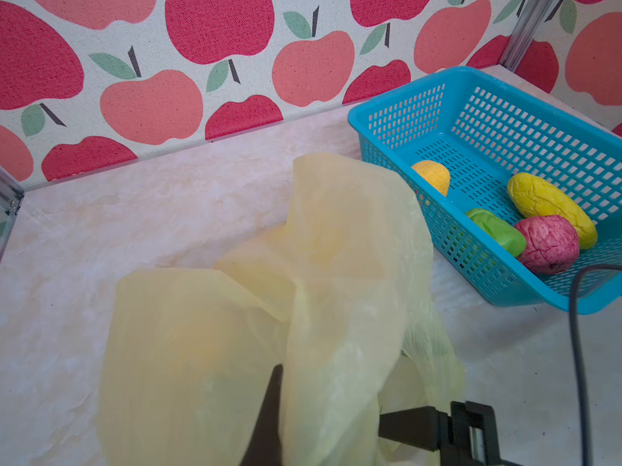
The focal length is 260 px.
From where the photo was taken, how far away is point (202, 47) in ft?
1.48

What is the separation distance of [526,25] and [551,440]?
2.624 feet

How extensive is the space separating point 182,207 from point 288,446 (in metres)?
0.45

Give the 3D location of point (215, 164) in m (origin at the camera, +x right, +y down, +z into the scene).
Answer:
(-0.193, -0.127, 0.501)

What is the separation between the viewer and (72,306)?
0.34 meters

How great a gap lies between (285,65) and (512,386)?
23.48 inches

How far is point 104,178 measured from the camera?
481 millimetres

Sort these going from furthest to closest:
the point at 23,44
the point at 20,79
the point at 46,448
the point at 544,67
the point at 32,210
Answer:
1. the point at 544,67
2. the point at 32,210
3. the point at 20,79
4. the point at 23,44
5. the point at 46,448

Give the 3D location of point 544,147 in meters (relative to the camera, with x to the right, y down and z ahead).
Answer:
(0.348, -0.121, 0.428)

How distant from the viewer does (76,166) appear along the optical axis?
50.2cm

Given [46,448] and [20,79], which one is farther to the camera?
[20,79]

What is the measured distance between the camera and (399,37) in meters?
0.59

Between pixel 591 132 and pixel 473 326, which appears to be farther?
pixel 591 132

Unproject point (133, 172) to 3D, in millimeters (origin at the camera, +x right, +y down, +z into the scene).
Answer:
(-358, -115, 490)

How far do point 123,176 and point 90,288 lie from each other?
8.95 inches

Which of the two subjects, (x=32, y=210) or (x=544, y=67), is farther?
(x=544, y=67)

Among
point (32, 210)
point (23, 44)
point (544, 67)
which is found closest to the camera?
point (23, 44)

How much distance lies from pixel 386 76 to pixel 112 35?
1.848 feet

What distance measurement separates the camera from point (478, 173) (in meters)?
0.49

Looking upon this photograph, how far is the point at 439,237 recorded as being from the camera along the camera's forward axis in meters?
0.38

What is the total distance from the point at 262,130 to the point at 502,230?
1.486 feet

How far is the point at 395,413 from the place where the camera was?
178 mm

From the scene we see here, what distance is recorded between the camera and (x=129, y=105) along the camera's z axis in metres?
0.47
